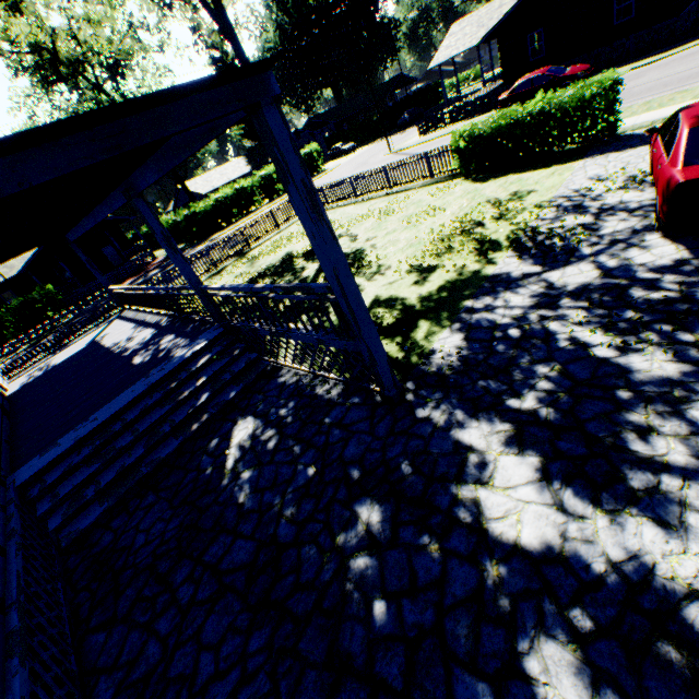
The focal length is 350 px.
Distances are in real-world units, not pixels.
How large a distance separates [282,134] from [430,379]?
3.93 m

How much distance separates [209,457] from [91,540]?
218 cm

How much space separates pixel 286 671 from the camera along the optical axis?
3.25 meters

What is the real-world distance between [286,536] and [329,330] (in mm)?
3144

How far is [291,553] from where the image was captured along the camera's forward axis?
4.18m

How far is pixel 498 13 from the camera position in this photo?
1056 inches

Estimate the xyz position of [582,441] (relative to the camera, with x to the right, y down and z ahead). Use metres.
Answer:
(2.58, 1.02, 3.86)

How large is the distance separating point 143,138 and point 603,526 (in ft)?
16.8

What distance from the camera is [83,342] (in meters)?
13.5

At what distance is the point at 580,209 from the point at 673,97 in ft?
27.8

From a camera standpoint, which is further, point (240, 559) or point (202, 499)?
point (202, 499)

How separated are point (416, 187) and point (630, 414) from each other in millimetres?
15443

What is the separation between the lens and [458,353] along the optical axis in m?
5.84

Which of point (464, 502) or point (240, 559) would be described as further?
point (240, 559)

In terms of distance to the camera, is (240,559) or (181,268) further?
(181,268)

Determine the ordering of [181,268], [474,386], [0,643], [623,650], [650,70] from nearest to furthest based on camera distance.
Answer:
[623,650] → [0,643] → [474,386] → [181,268] → [650,70]

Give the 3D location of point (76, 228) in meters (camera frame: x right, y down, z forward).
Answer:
(-9.43, -4.18, 12.09)

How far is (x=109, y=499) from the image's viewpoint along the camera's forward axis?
595cm

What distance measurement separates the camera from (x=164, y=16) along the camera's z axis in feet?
63.7

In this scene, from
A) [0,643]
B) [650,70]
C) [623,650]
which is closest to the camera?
[623,650]

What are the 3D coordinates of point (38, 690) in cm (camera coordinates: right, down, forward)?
(-300, 330, 338)

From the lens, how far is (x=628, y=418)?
3.87 metres

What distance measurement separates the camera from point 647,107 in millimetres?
12195
